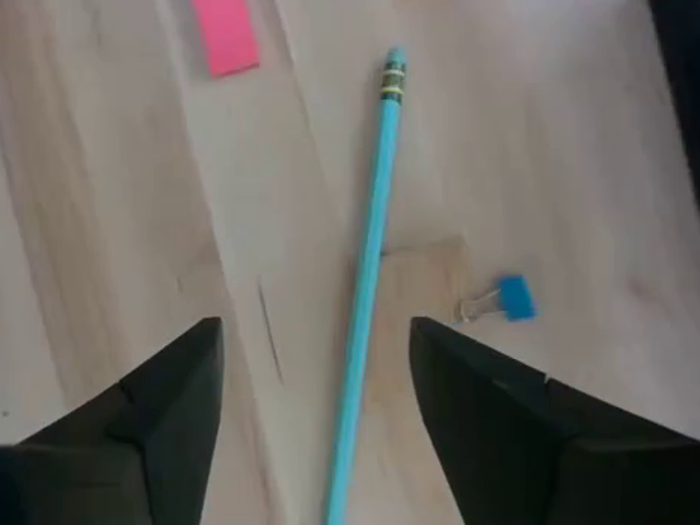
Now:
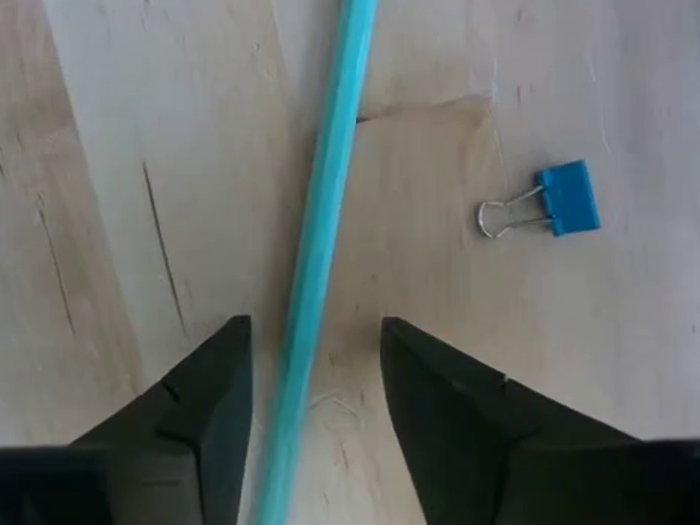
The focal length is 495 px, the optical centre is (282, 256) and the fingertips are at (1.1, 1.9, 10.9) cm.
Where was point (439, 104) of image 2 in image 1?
[432, 242]
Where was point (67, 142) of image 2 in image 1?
[216, 268]
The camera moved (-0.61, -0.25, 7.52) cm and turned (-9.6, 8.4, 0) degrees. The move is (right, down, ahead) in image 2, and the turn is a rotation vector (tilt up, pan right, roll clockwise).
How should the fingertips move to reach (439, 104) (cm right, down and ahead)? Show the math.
In image 1: (432, 242)
Lens distortion: small
With the camera's turn undone = (432, 242) rotated by (9.6, -8.4, 0) degrees = (357, 160)
Parallax in x = 357 − 439 = -82 px
Pixels from centre = 357 − 282 = 75 px
Depth = (focal length × move right − pixels from centre × move ahead) / parallax = (495 × (-0.61) − 75 × 7.52) / (-82) = (-301.95 − 564) / (-82) = -865.95 / (-82) = 10.6 cm
Right of the camera = (x − centre x) × depth / focal length = (439 − 282) × 10.6 / 495 = 3.4 cm
Down from the camera = (y − centre y) × depth / focal length = (104 − 256) × 10.6 / 495 = -3.3 cm
From the fingertips = (right, down, depth) − fingertips = (3.4, -3.3, 10.6) − (1.1, 1.9, 10.9) = (2.3, -5.2, -0.3) cm
Between the fingers? no
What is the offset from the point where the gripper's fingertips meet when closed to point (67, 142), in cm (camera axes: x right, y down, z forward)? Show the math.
In image 1: (216, 268)
Lens distortion: small
With the camera's turn undone = (216, 268) rotated by (9.6, -8.4, 0) degrees = (139, 183)
Parallax in x = 139 − 67 = 72 px
Pixels from centre = 139 − 282 = -143 px
Depth = (focal length × move right − pixels from centre × move ahead) / parallax = (495 × (-0.61) − (-143) × 7.52) / 72 = (-301.95 − (-1075.36)) / 72 = 773.41 / 72 = 10.7 cm
Right of the camera = (x − centre x) × depth / focal length = (67 − 282) × 10.7 / 495 = -4.6 cm
Down from the camera = (y − centre y) × depth / focal length = (142 − 256) × 10.7 / 495 = -2.5 cm
From the fingertips = (right, down, depth) − fingertips = (-4.6, -2.5, 10.7) − (1.1, 1.9, 10.9) = (-5.7, -4.4, -0.2) cm
Between the fingers? no
